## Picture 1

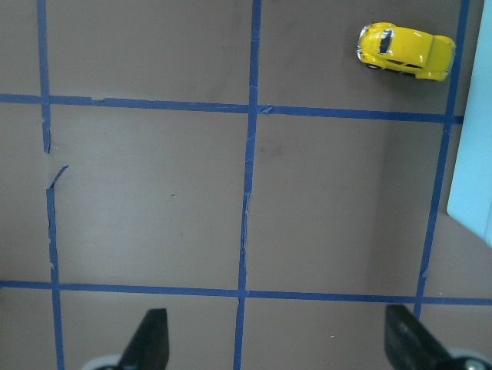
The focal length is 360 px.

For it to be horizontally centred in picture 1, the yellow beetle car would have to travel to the left.
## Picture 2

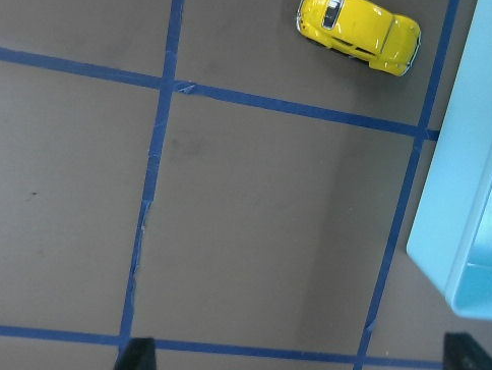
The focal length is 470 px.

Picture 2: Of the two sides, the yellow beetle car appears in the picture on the right.
